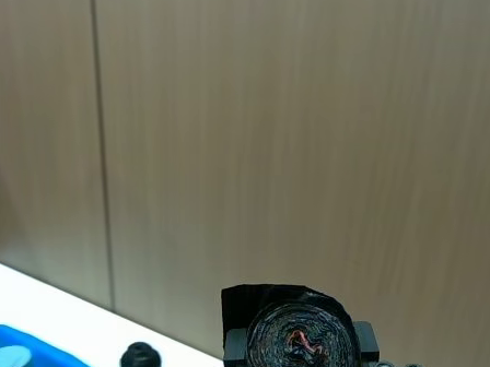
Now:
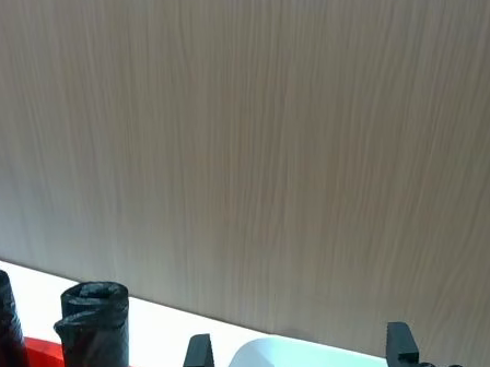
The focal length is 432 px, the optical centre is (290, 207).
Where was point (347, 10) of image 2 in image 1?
[478, 142]
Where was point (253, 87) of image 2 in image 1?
[379, 199]
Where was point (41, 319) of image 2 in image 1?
out of view
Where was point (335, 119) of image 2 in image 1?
[457, 235]
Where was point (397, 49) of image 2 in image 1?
out of view
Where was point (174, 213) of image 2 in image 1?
hidden
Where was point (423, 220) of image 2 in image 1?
out of view
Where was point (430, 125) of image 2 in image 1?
out of view
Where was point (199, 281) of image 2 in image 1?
hidden
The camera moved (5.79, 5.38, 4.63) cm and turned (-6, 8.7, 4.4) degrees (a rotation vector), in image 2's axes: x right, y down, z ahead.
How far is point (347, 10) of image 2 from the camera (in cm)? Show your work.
Match in image 1: (478, 142)
Lens distortion: small
With the camera's turn undone = (478, 142) rotated by (6, -8.7, -4.4) degrees = (401, 88)
Shift in y = 88 - 10 = 78 px
Pixels from centre = 88 - 207 = -119 px
Depth = (focal length * move down - pixels from centre * move ahead) / shift = (432 * 5.38 - (-119) * 4.63) / 78 = (2324.16 - (-550.97)) / 78 = 2875.13 / 78 = 36.9 cm
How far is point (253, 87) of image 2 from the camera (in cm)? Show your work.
Match in image 1: (379, 199)
Lens distortion: small
With the camera's turn undone = (379, 199) rotated by (6, -8.7, -4.4) degrees = (310, 150)
Shift in y = 150 - 87 = 63 px
Pixels from centre = 150 - 207 = -57 px
Depth = (focal length * move down - pixels from centre * move ahead) / shift = (432 * 5.38 - (-57) * 4.63) / 63 = (2324.16 - (-263.91)) / 63 = 2588.07 / 63 = 41.1 cm
